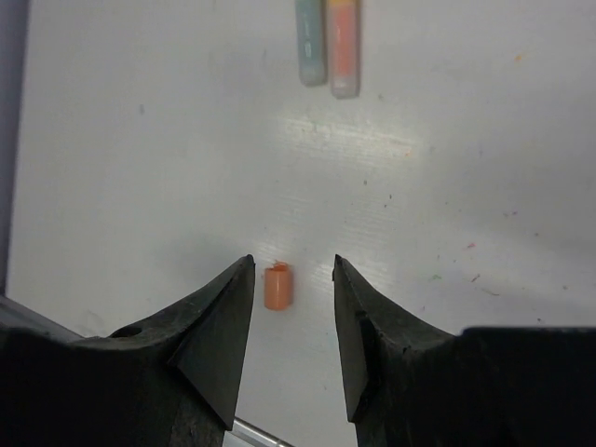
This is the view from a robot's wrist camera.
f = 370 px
Input: How far into the scene is the green pen @ (311,42), counting from the camera?
Output: Its depth is about 33.1 centimetres.
Input: How far into the scene is the spot at (526,334), counting from the camera?
Output: Its depth is about 3.4 centimetres.
Input: How far into the scene is the spot at (66,166), counting from the camera?
Output: Its depth is about 48.5 centimetres.
Input: How far into the scene is the spot at (329,96), counting from the camera?
Output: Its depth is about 34.1 centimetres.
Input: How far into the scene is the spot at (161,268), counting from the camera?
Output: Its depth is about 43.2 centimetres.
Input: How far into the scene is the spot at (433,191), counting from the camera?
Output: Its depth is about 31.2 centimetres.
Input: Tell me how far into the scene the spot at (218,280) sits, measured from the camera.
Output: I'd say 11.9 centimetres.
Input: Work out how far the spot at (475,143) is from the camera's viewpoint.
Output: Somewhere near 29.7 centimetres.
